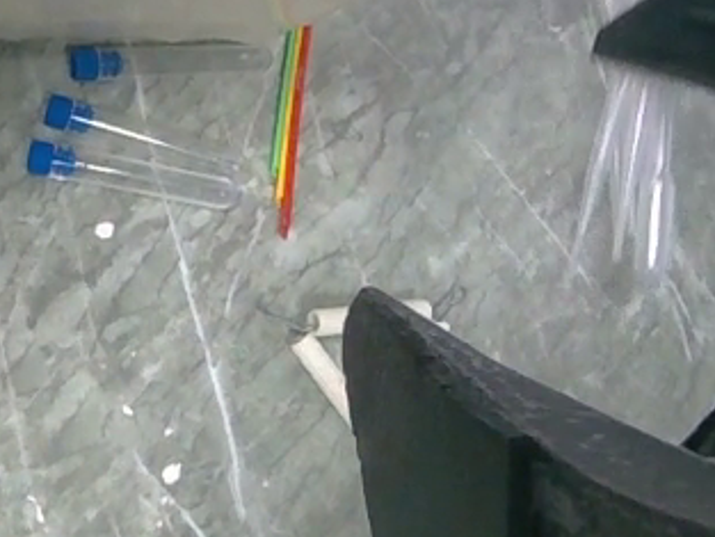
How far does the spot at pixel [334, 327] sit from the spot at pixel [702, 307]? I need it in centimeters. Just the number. 19.8
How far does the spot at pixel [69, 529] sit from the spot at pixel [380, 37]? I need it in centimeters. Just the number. 24.5
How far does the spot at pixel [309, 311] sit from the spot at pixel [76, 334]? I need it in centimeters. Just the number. 9.3
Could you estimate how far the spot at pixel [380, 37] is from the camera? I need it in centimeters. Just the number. 44.4
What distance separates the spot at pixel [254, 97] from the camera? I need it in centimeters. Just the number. 41.0
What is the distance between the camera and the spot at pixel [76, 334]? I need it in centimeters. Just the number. 36.1
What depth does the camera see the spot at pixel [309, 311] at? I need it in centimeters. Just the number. 39.9
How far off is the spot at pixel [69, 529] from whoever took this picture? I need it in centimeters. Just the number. 35.1
